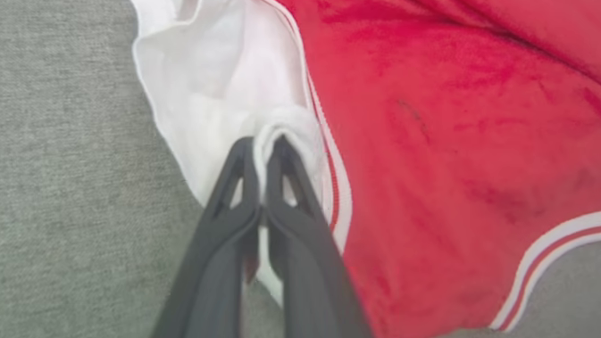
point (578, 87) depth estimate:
25 cm
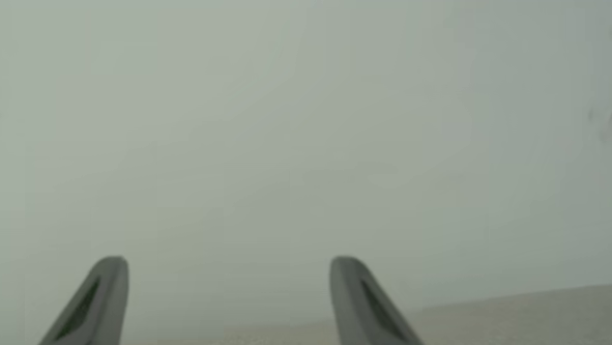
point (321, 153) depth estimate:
62 cm
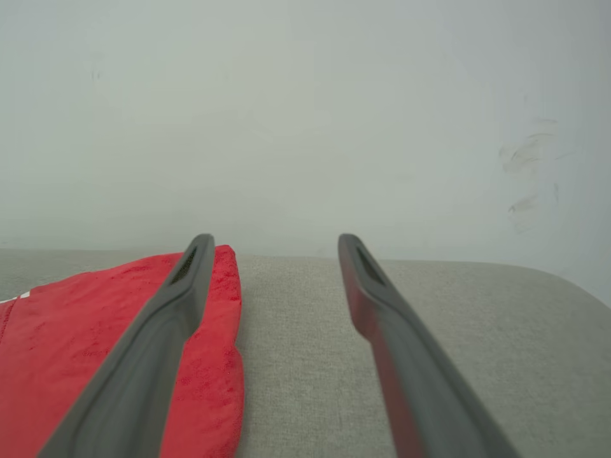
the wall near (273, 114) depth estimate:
52 cm
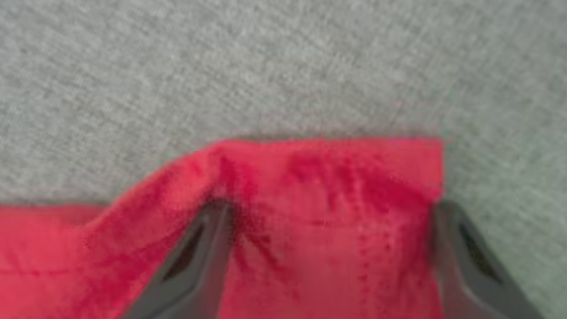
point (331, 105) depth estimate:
9 cm
